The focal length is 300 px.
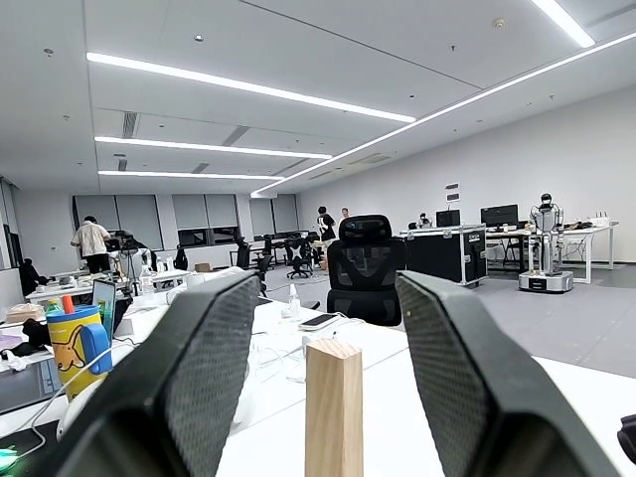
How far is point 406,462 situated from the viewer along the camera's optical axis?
0.388m

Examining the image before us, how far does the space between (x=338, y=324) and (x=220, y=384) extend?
0.921 m

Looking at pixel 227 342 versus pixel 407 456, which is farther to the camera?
pixel 407 456

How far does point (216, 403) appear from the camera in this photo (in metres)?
0.070

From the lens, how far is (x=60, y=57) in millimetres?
2470

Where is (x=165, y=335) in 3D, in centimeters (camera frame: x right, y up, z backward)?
(-3.3, -1.6, -6.3)

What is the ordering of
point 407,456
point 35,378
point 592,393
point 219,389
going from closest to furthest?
point 219,389, point 407,456, point 592,393, point 35,378

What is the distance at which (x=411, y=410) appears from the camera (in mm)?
492

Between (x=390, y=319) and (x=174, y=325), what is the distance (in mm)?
1668

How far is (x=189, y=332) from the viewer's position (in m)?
0.063

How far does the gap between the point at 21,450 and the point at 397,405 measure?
2.088ft

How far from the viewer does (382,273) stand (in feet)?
5.727

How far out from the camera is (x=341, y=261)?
6.029 feet

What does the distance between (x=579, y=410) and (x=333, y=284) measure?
1.470 metres

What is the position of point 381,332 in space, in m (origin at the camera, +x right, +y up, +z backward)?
(0.162, -0.205, -0.858)

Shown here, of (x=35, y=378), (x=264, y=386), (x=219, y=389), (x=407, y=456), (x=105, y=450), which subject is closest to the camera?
(x=105, y=450)

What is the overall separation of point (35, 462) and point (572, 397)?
858 millimetres

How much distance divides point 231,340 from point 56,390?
928 millimetres

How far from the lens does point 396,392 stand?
551 millimetres

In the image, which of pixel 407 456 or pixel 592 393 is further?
pixel 592 393

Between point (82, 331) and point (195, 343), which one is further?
point (82, 331)

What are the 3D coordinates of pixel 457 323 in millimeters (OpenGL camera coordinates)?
(28, -13, -64)

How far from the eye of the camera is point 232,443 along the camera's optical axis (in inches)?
18.11
